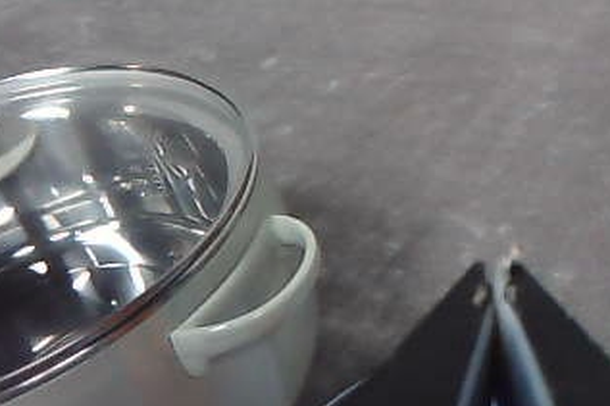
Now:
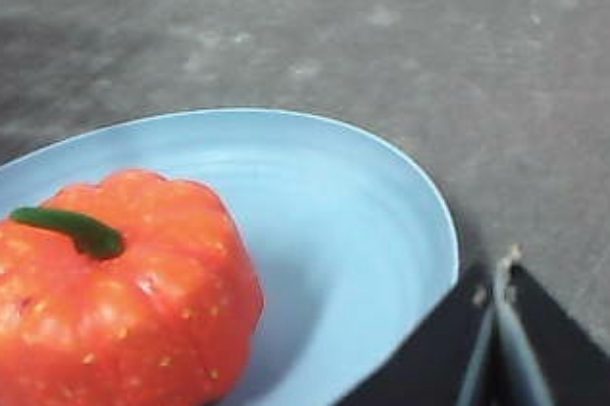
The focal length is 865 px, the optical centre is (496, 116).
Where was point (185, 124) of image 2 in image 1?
hidden
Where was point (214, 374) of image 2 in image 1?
out of view
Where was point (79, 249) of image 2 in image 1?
out of view
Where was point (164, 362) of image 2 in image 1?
out of view
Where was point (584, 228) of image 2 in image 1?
out of view
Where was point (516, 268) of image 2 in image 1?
on the gripper
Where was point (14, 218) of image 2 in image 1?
out of view
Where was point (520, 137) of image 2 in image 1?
out of view
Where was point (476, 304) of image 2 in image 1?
on the gripper
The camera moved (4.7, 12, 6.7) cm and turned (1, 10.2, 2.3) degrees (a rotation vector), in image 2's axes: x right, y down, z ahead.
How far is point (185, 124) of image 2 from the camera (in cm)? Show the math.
In image 1: hidden, so can't triangulate
Depth by eye ~ 34.8 cm
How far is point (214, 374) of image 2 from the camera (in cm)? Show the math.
In image 1: out of view, so can't triangulate
Depth by eye ~ 24.2 cm
